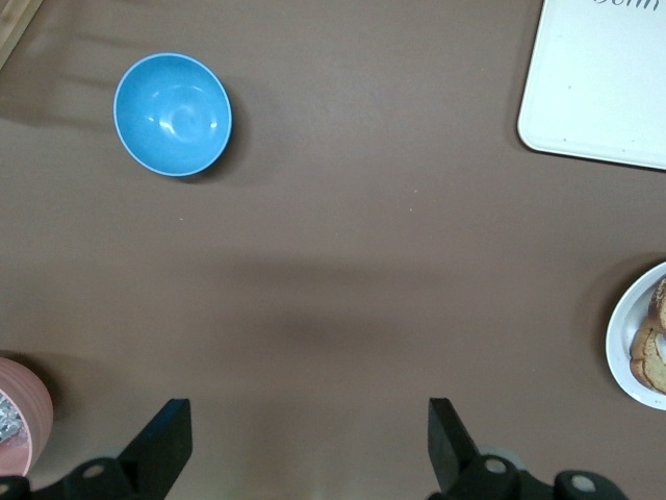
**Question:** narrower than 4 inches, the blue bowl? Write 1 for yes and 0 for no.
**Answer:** 0

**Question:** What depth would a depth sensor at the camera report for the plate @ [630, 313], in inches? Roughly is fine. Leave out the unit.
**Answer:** 21

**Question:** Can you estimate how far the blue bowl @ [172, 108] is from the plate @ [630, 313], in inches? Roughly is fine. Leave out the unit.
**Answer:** 26

